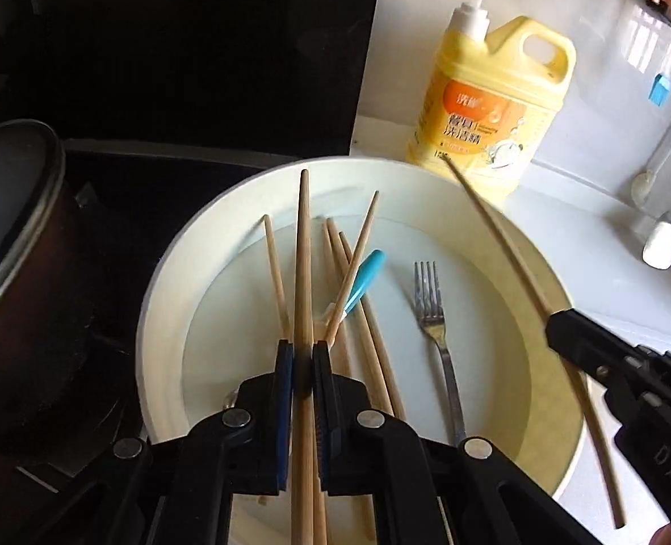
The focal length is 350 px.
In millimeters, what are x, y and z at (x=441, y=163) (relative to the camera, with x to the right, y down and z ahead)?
(111, -111, 334)

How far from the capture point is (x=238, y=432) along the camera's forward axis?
70 millimetres

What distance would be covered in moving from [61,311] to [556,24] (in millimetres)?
497

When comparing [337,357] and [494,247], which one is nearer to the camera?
[337,357]

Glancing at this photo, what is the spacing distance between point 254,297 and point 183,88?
0.232 m

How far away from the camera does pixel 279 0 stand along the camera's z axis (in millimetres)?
221

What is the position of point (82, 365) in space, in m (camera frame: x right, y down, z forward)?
(-0.148, 0.057, 0.160)

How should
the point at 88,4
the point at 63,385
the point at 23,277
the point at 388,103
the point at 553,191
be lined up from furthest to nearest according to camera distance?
the point at 553,191 → the point at 388,103 → the point at 88,4 → the point at 63,385 → the point at 23,277

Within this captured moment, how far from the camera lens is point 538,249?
9.42 inches

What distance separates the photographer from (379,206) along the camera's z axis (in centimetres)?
29.3

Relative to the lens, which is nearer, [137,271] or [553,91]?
[137,271]

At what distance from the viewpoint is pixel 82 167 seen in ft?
1.087

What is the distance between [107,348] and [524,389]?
293mm

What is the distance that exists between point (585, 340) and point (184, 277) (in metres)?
0.219

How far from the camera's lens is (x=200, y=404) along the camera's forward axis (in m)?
0.192

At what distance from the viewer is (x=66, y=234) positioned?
131 millimetres

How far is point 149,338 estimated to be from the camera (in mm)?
161
